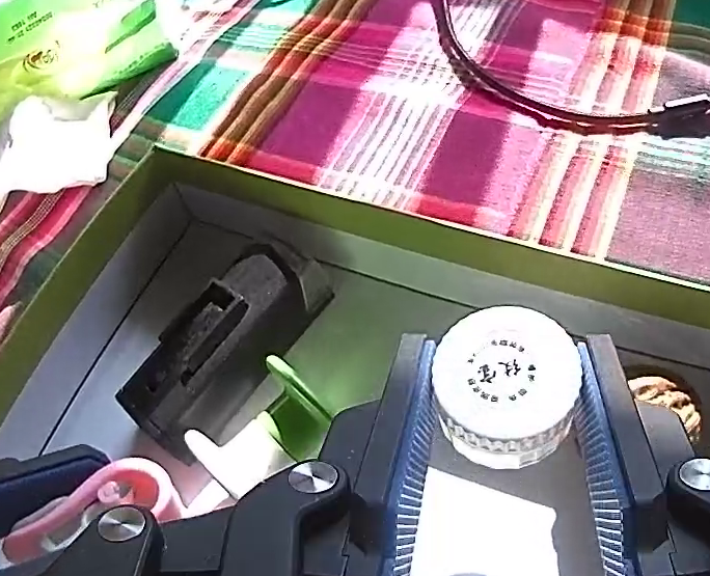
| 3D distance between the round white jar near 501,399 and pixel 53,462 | 11cm. |
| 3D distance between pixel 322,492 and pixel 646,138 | 17cm. |
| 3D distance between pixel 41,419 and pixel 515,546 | 14cm. |
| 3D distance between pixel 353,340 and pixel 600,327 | 7cm. |
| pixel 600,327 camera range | 15cm. |
